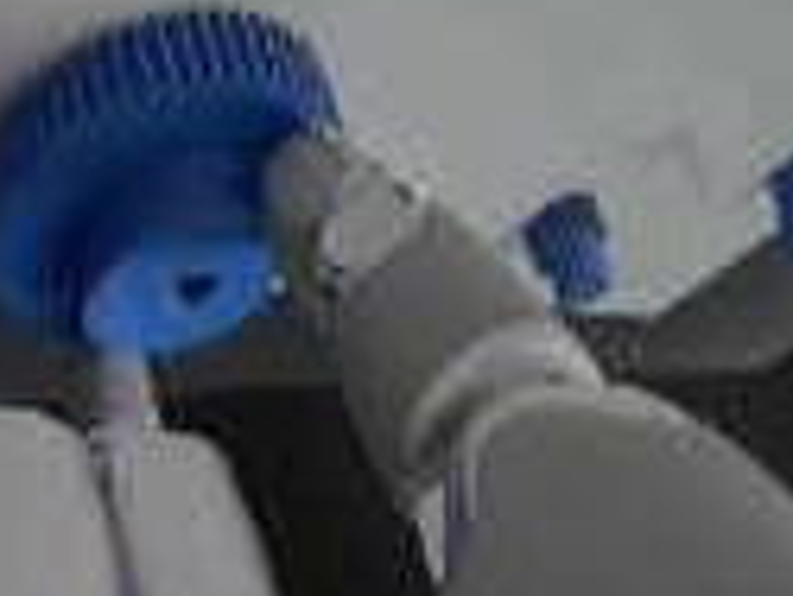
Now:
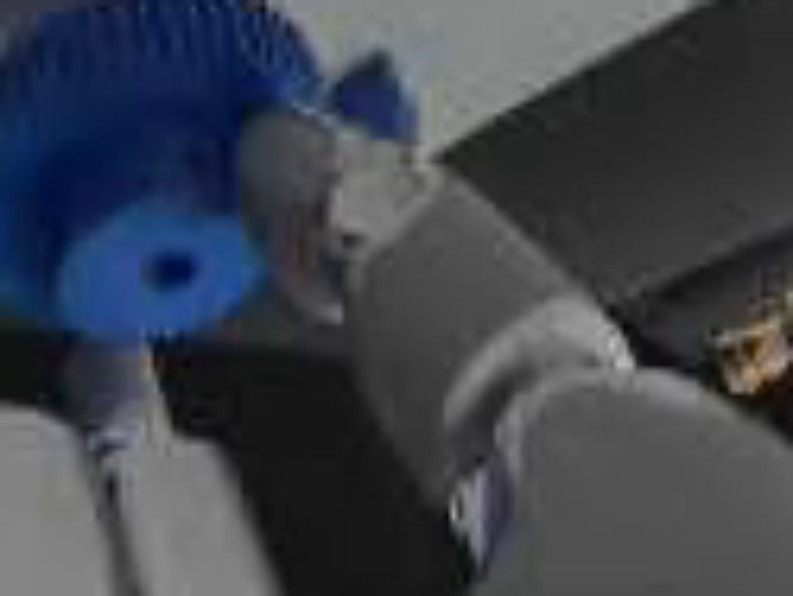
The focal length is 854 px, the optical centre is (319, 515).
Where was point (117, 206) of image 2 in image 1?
moved
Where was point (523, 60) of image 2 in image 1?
out of view
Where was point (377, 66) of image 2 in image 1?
out of view
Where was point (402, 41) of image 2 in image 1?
out of view
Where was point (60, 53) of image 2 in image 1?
moved
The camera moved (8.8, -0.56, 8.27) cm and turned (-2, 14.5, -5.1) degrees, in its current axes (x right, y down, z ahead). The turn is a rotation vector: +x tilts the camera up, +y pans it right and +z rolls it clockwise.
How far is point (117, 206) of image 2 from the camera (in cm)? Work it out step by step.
In image 1: it moved, so can't triangulate
Estimated depth ≈ 11.3 cm
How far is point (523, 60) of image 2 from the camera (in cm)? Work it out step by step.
In image 1: out of view, so can't triangulate
Estimated depth ≈ 21.5 cm
